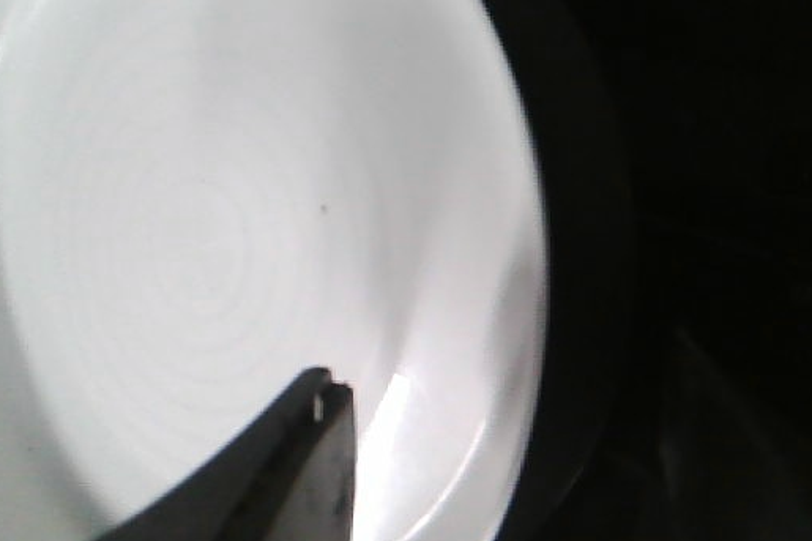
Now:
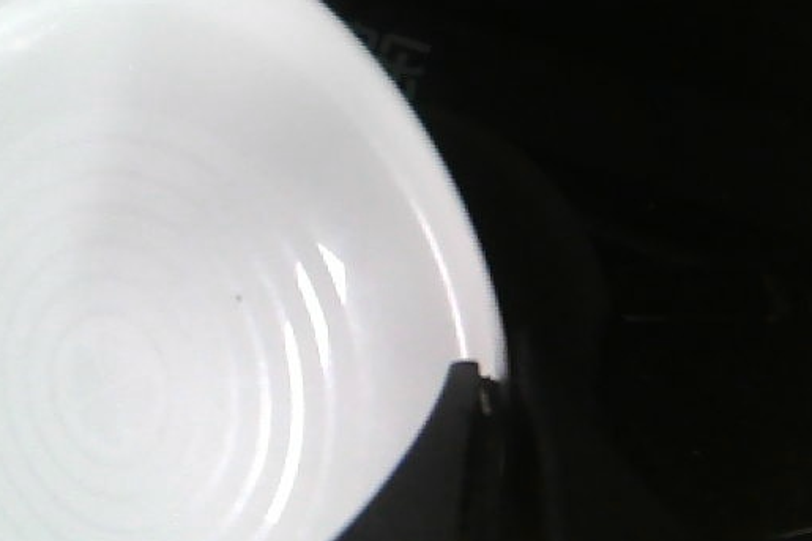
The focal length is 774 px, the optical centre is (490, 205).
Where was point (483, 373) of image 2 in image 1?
on the gripper
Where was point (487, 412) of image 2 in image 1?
on the gripper
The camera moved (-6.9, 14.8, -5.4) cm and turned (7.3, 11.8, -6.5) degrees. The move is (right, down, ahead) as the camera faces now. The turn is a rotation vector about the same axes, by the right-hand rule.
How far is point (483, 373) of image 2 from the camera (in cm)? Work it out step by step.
Same point in image 1: it moves with the camera, so can't triangulate
Depth by eye ≈ 10.8 cm
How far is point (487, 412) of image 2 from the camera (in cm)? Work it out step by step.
Same point in image 1: it moves with the camera, so can't triangulate
Depth by eye ≈ 9.5 cm
